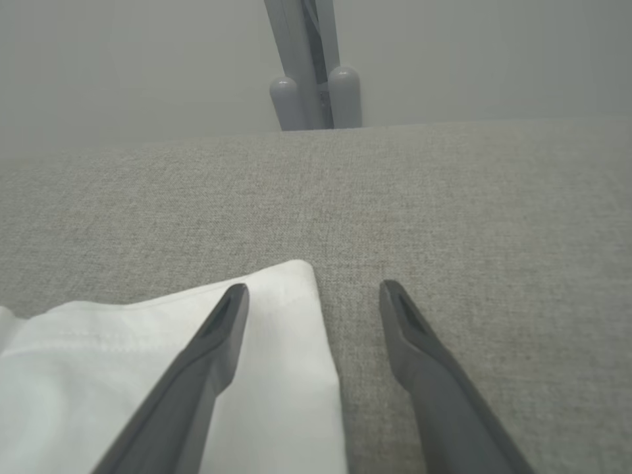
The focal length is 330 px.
The point at [34, 421] is how far from the camera in centimeters? Return JSON. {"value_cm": 9.6}
The point at [488, 98] is how far from the camera in centimeters? Return JSON. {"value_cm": 38.2}
The point at [180, 64] is how far from the camera in centimeters? Return JSON. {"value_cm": 38.2}
The point at [269, 206] is how far from the camera in centimeters? Return JSON. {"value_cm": 15.2}
The point at [234, 91] is how far from the camera in centimeters? Return JSON. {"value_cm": 40.7}
The point at [409, 187] is how far from the camera in centimeters? Return JSON. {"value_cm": 14.6}
Please report the distance between the lens and the point at [484, 442]. (in centimeters) Return JSON. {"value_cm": 6.0}
So how far is the point at [34, 421] from the point at [234, 91] in centimeters? Return JSON. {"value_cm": 39.5}
